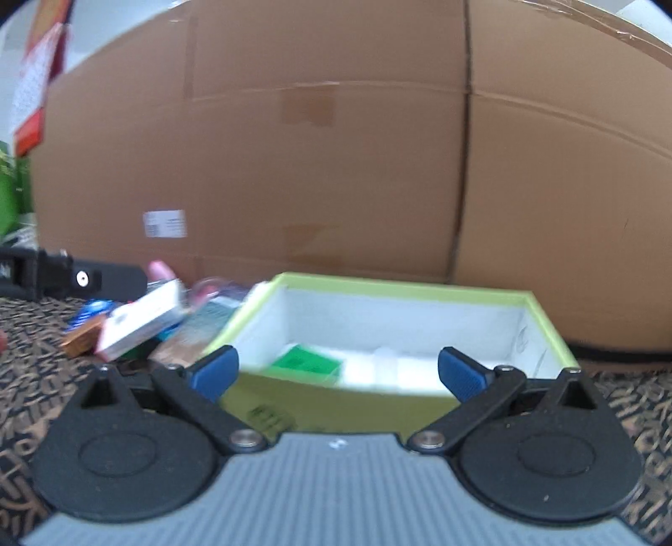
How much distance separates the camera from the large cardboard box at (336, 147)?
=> 297mm
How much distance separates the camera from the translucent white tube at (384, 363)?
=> 317mm
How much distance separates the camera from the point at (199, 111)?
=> 315mm
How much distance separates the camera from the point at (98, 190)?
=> 405mm
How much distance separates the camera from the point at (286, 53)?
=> 269mm
